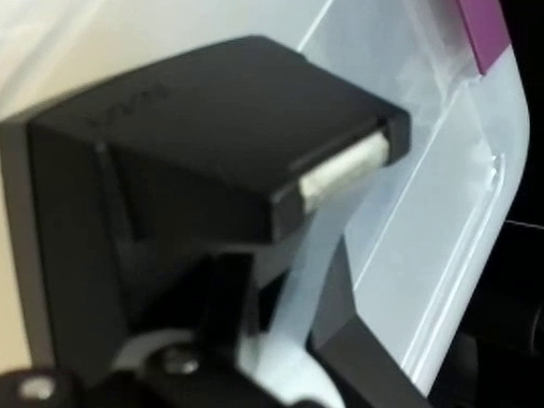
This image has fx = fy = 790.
The point at (318, 208) and the point at (509, 90): which of them is farther from the lens? -> The point at (509, 90).
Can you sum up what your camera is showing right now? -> A blurry close-up shows a black, angular object with a pale strip on its front edge, beside a translucent plastic container, with parts of my gripper at the bottom.
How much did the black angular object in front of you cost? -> I can't tell its price from the picture.
does the camera sit more than 5 cm from the point at (27, 372) -> Yes.
how far away is the point seen at (199, 120) from the point at (318, 208) -> 3.0 cm.
Tell me the distance between the camera and the point seen at (199, 120). -> 15.7 cm.
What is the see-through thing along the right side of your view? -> It looks like the side of a translucent plastic container.
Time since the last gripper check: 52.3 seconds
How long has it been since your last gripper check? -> It has been 52.3 seconds.
